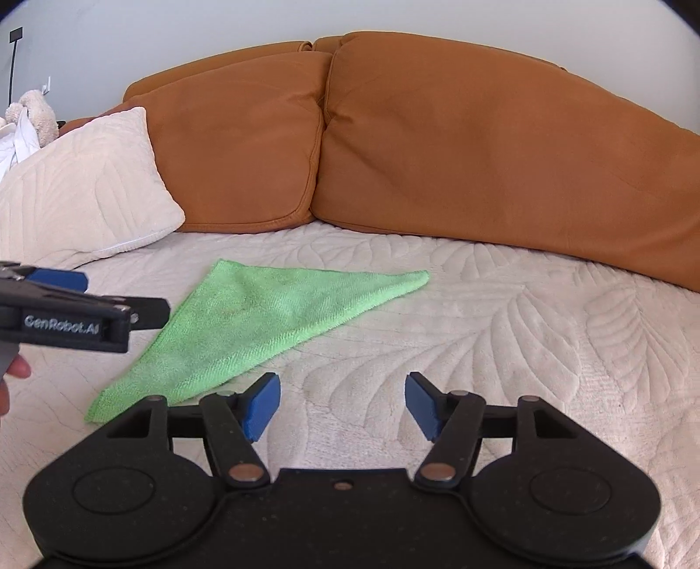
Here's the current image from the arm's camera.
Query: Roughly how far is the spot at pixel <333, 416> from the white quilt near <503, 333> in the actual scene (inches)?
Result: Roughly 6.3 inches in a straight line.
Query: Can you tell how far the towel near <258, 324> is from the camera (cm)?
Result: The camera is 26.7 centimeters from the towel near <258, 324>.
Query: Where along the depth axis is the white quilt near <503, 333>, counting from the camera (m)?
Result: Around 0.253 meters.
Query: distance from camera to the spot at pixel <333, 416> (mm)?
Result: Roughly 200 millimeters.
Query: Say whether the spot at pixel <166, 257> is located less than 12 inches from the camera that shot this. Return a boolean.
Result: False
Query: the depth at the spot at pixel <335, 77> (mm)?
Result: The camera is 483 millimeters from the spot at pixel <335, 77>.
